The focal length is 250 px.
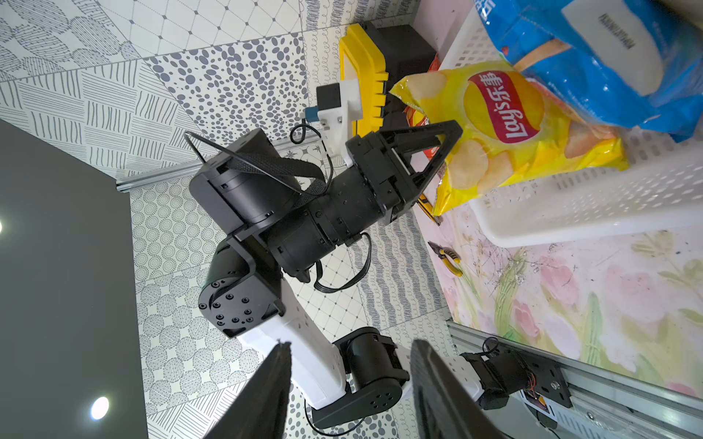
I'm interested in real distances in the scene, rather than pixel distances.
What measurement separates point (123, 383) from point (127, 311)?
0.594ft

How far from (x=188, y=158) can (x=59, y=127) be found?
0.298m

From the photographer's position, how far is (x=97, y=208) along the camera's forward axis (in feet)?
2.411

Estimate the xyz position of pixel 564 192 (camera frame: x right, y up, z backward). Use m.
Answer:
(0.300, 0.028, -0.341)

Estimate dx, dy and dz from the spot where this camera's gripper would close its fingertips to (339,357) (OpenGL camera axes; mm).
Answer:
(-13, -148, -272)

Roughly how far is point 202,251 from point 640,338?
3.259 ft

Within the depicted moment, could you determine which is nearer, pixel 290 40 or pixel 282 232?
pixel 282 232

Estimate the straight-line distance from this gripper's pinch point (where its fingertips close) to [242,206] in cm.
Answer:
14.4

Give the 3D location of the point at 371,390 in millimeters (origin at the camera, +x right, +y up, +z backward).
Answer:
(31, -217, -325)

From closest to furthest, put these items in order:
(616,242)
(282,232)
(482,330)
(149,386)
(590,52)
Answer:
1. (590,52)
2. (282,232)
3. (616,242)
4. (482,330)
5. (149,386)

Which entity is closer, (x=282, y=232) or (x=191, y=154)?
(x=282, y=232)

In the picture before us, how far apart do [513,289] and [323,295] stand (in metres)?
0.539

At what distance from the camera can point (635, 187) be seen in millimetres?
244

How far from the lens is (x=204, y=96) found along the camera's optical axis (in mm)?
636

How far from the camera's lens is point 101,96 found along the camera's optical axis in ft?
1.809

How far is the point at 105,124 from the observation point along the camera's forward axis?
0.622 metres

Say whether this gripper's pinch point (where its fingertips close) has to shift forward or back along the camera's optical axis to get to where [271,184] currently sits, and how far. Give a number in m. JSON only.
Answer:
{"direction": "forward", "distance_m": 0.102}

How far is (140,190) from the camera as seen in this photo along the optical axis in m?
0.853

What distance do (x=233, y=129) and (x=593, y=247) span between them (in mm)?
883

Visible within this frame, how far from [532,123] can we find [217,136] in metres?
0.831

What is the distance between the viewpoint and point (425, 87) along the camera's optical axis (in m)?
0.235

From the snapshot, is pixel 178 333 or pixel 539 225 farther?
pixel 178 333

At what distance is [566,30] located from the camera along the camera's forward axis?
0.135 m

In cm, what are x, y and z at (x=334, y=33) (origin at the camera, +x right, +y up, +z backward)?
(-3.2, 40.6, -58.9)

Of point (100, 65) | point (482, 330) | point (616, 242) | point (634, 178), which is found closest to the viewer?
point (634, 178)

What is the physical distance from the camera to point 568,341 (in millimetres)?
402

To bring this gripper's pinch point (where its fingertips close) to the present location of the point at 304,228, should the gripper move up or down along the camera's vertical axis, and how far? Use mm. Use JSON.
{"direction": "up", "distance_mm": 39}
